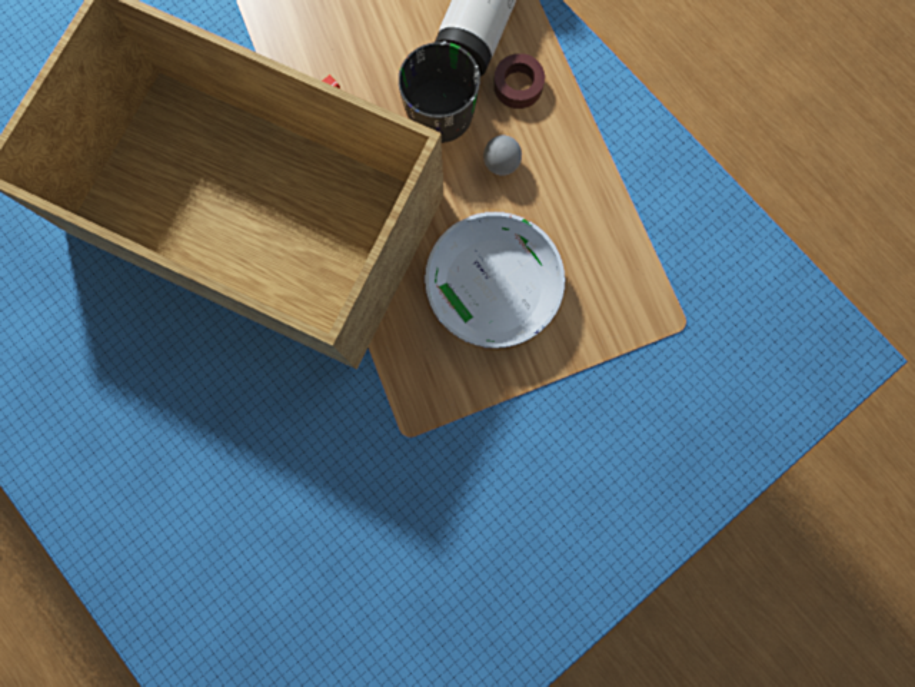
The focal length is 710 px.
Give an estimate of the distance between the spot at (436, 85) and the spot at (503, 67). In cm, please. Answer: 7.3
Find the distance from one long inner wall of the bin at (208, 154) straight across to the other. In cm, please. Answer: 18.9
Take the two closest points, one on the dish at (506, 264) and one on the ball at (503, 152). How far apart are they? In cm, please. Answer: 4.7
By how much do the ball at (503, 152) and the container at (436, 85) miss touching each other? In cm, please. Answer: 3.0
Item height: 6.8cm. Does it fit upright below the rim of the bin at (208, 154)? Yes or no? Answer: Yes.
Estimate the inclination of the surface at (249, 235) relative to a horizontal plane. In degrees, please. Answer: 0
